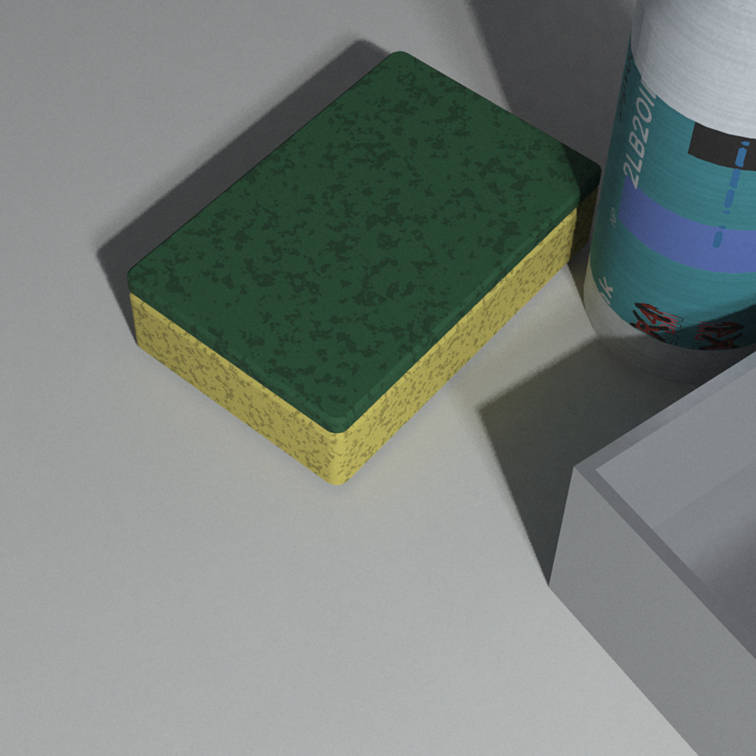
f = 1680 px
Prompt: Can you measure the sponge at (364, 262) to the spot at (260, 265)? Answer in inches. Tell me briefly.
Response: Looks like 1.0 in.

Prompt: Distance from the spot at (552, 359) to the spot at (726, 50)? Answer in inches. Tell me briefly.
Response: 4.5 in

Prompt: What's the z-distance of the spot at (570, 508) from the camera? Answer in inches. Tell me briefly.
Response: Roughly 14.6 in.

